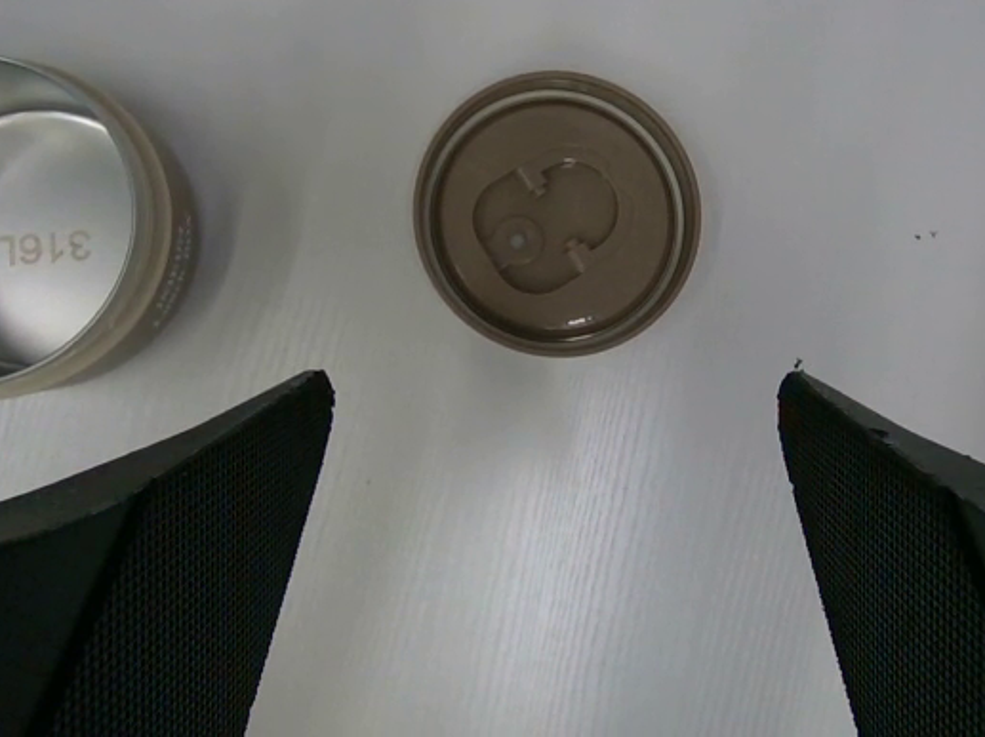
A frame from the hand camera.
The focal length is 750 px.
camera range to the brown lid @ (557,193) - 30.8 cm
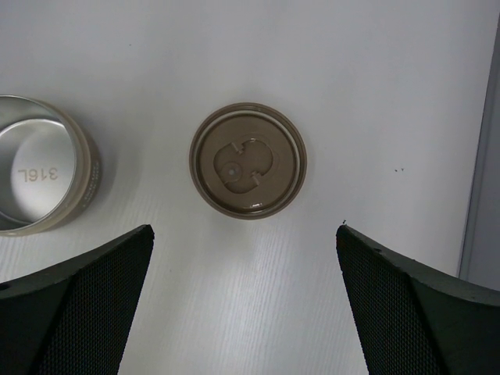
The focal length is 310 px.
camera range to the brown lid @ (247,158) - 30.8 cm
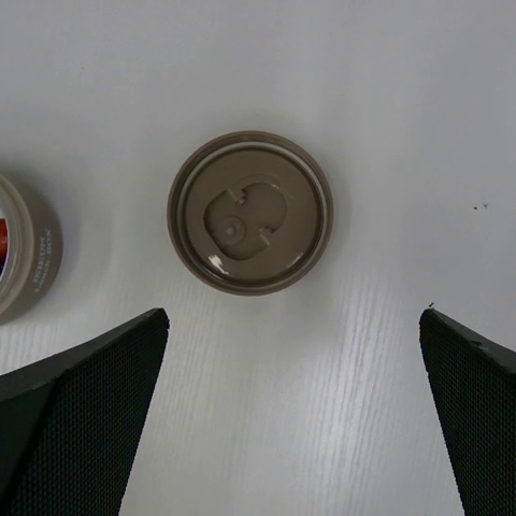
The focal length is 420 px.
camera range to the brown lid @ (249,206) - 30.9 cm
